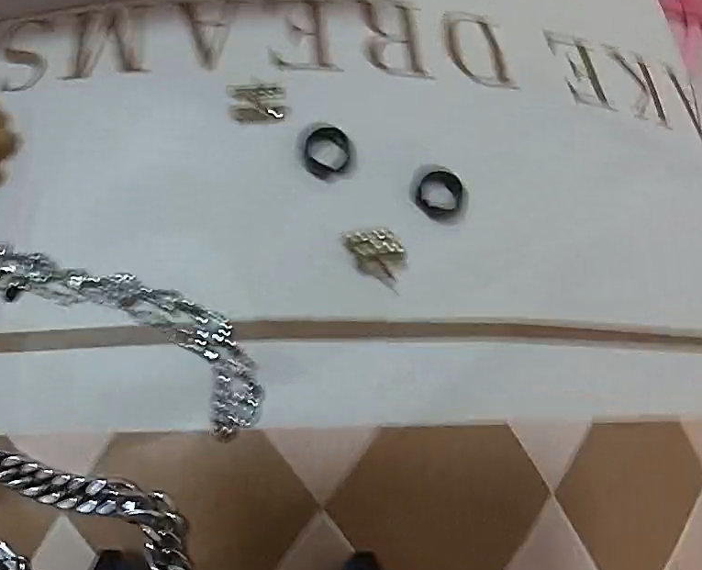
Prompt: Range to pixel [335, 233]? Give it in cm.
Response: Pixel [335, 233] sits about 13.8 cm away.

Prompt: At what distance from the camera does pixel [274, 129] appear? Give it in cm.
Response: The camera is 14.3 cm from pixel [274, 129].

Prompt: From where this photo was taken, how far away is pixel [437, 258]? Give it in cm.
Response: 14.2 cm or so.

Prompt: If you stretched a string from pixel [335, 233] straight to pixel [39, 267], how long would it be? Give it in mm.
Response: Around 73 mm.

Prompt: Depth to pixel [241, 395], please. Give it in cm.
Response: I'd say 12.4 cm.

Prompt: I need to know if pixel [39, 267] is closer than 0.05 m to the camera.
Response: no

